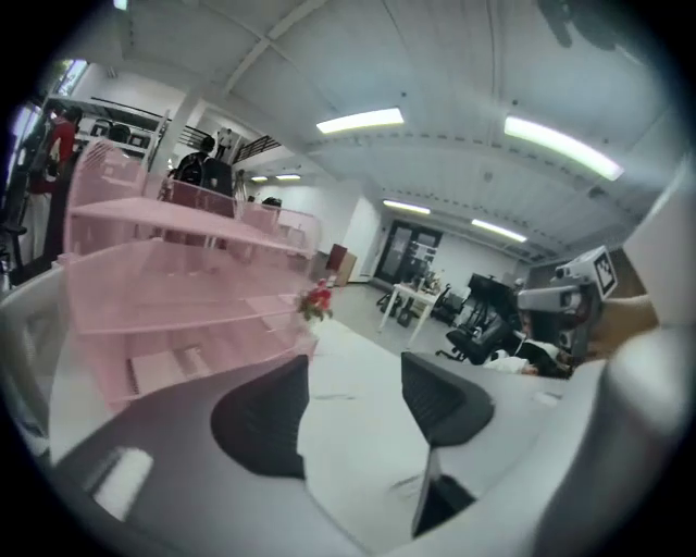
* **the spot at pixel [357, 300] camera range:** 3610 mm
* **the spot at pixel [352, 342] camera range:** 484 mm
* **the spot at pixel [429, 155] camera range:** 2144 mm
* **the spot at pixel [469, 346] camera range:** 1658 mm
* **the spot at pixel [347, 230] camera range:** 3875 mm
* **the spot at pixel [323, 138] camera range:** 2616 mm
